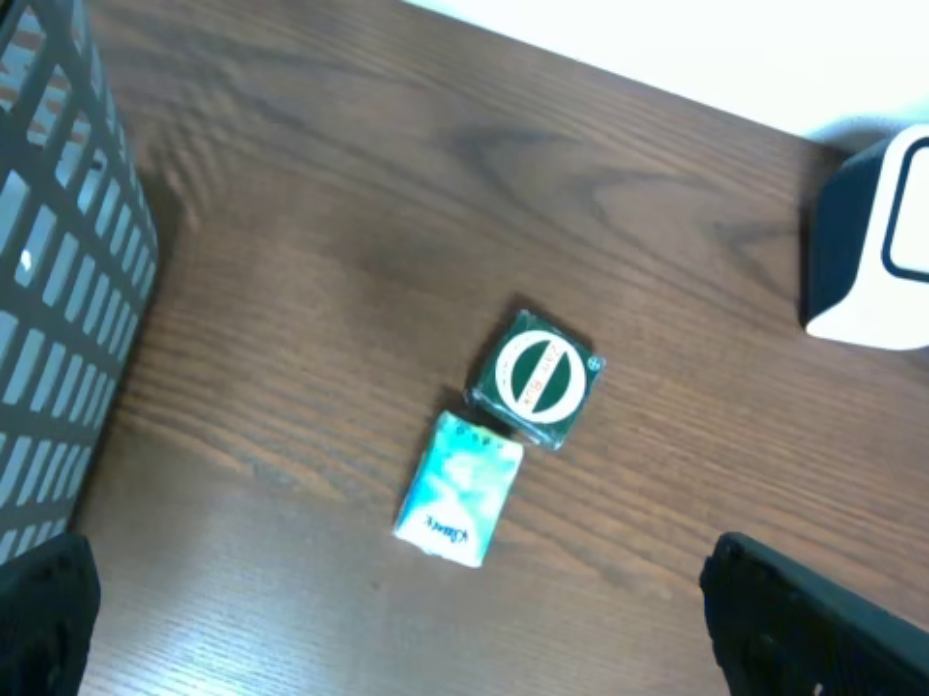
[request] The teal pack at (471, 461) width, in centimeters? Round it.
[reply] Around 5 centimeters
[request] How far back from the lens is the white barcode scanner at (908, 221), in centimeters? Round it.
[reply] Around 37 centimeters
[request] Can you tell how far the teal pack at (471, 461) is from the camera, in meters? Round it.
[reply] Around 0.35 meters
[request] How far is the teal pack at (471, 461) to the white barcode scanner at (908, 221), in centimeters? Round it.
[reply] Around 30 centimeters
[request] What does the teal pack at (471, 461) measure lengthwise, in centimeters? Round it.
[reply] Around 7 centimeters
